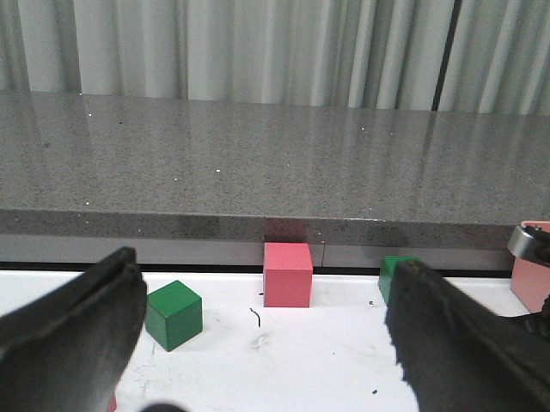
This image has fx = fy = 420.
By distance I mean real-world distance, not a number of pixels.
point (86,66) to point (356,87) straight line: 70.3 centimeters.
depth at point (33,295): 54.0 centimeters.
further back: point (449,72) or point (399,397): Point (449,72).
